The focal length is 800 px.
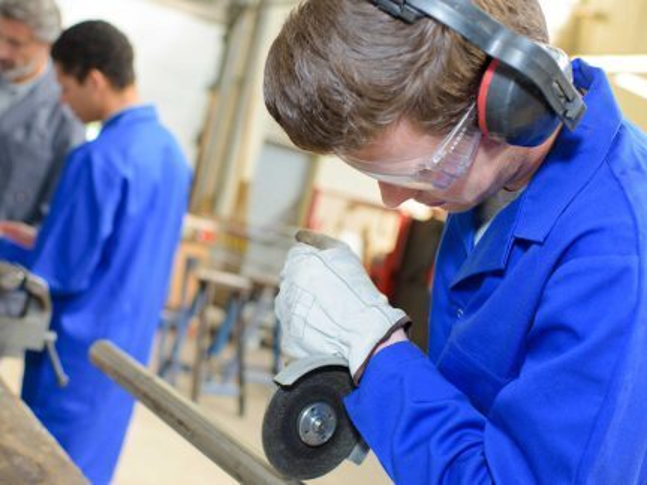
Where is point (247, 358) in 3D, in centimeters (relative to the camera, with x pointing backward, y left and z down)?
(-647, 62, 95)

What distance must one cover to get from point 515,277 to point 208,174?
6.96m

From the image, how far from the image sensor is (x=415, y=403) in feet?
2.61

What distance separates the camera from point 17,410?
50.3 inches

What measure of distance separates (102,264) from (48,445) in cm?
89

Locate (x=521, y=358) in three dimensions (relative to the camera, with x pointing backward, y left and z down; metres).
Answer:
(-0.86, -0.21, 0.12)

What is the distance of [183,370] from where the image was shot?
5.33 metres

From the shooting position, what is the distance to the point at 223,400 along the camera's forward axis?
5.10m

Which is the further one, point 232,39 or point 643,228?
point 232,39

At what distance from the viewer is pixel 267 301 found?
5666mm

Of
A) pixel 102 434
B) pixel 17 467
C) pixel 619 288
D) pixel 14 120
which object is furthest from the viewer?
pixel 14 120

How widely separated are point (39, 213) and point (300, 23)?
1894mm

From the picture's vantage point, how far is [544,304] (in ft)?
2.54

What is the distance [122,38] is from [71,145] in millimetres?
562

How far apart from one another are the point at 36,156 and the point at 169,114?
4913mm

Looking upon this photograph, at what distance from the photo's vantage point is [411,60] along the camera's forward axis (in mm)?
752

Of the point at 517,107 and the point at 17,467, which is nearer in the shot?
the point at 517,107

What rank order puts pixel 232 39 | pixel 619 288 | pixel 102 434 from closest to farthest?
1. pixel 619 288
2. pixel 102 434
3. pixel 232 39

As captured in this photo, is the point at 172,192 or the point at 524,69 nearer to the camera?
the point at 524,69

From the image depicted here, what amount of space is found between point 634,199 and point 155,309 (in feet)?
5.15

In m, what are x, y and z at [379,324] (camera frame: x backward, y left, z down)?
(-0.85, -0.06, 0.09)

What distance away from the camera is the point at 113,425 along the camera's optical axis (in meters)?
2.05

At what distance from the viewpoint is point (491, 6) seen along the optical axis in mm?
774
